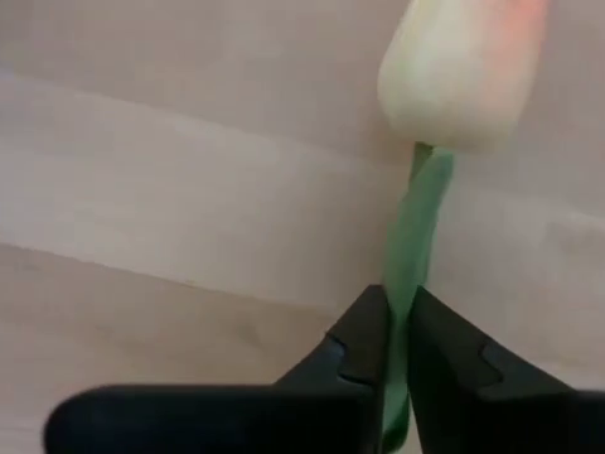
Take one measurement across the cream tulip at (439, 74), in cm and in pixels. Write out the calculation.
Physical span: about 3.5 cm
Opposite edges: (380, 74), (533, 74)
Apparent span = 533 - 380 = 153 px
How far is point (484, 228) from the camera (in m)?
0.12
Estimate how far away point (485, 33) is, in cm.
8.4
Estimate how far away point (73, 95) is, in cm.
10.9
